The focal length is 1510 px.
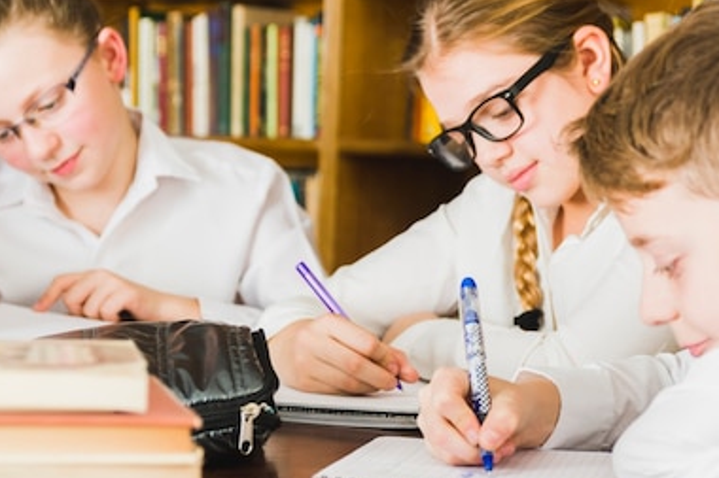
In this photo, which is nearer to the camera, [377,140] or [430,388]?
[430,388]

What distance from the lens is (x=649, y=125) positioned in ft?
3.80

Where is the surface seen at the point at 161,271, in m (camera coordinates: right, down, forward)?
(-0.31, 0.05, 2.40)

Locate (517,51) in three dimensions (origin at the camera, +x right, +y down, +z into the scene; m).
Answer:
(0.19, -0.23, 1.82)

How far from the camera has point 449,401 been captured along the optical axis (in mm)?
1192

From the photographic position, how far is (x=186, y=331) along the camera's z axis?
4.38 feet

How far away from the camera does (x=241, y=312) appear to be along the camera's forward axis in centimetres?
216

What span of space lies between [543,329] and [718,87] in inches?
33.0

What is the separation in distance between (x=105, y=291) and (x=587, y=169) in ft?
3.37

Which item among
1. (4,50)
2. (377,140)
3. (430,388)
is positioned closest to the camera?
(430,388)

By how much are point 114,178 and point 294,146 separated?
1063 millimetres

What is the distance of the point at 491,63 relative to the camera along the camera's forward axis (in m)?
1.82

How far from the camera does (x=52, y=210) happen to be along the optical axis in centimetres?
237

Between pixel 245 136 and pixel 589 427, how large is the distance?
7.48 ft

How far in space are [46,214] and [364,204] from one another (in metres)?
1.13

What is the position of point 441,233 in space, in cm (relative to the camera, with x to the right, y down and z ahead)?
(12, -1, 211)

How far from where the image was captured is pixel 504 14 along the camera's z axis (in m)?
1.82

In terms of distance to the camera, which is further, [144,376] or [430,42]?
[430,42]

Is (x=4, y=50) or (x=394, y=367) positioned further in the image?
(x=4, y=50)

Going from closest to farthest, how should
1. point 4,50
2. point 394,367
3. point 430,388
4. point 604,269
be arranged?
point 430,388 < point 394,367 < point 604,269 < point 4,50

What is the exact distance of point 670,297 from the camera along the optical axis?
1.16 metres

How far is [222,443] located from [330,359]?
35 centimetres

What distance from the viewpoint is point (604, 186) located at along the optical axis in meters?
1.20
